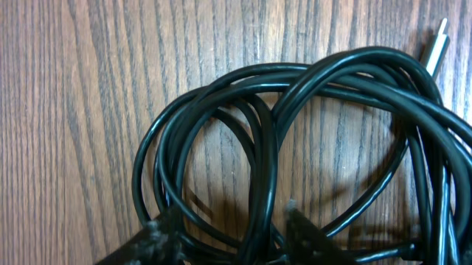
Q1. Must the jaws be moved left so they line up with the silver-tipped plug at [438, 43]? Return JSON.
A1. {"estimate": false}

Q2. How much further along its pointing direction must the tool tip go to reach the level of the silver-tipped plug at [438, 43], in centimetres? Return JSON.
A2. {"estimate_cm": 3.7}

